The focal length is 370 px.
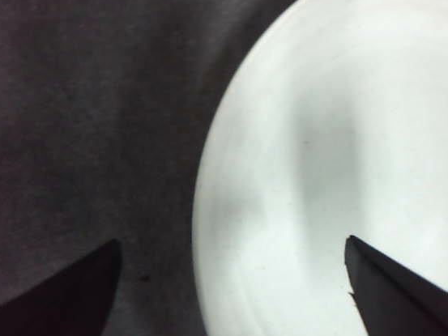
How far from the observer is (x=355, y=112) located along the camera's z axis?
15.6cm

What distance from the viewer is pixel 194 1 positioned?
14.3 centimetres

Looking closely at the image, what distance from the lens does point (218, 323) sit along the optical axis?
0.125 m

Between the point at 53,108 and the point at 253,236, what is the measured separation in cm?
8.6

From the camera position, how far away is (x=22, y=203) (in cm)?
13.3

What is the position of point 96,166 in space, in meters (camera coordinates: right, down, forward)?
(-0.047, -0.001, 0.137)

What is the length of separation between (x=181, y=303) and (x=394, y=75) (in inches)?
5.15

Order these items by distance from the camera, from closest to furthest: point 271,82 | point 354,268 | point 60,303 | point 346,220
point 60,303
point 354,268
point 271,82
point 346,220

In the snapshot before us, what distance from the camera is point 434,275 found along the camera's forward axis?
0.166 metres

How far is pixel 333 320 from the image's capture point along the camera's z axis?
0.151 meters

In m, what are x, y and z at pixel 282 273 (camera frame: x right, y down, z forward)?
(0.023, 0.041, 0.144)

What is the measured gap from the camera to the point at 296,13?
12.9 cm

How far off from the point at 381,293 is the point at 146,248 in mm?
84

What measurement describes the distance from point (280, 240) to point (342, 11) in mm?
91

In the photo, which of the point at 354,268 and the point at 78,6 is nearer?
the point at 354,268

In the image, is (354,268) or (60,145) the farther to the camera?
(60,145)

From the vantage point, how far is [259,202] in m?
0.140

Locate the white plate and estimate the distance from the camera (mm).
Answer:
[359,128], 157 mm
